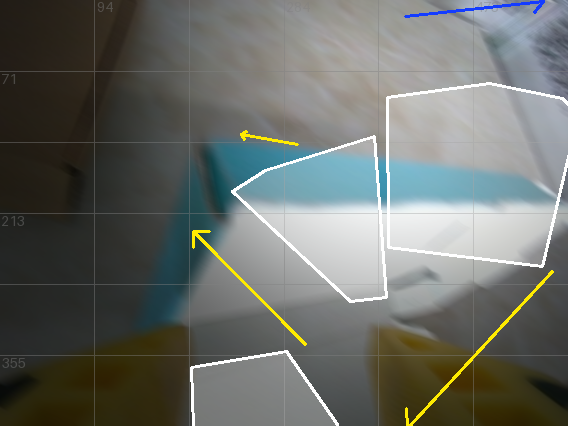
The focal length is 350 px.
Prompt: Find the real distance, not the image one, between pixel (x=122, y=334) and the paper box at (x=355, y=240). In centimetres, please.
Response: 12.7 cm

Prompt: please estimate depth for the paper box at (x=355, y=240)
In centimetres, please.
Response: 15.6 cm

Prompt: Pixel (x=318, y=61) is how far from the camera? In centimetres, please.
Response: 33.7 cm

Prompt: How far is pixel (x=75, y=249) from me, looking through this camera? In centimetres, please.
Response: 18.0 cm

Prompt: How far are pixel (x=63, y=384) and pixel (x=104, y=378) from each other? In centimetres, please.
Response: 1.1 cm

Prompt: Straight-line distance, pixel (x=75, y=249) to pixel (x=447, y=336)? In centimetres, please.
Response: 29.9 cm

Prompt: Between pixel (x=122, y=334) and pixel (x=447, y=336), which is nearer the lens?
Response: Pixel (x=122, y=334)

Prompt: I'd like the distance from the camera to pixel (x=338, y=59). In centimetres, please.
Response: 35.7 cm

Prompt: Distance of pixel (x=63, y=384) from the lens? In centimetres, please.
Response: 6.3 cm

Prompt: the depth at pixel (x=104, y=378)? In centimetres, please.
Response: 7.3 cm

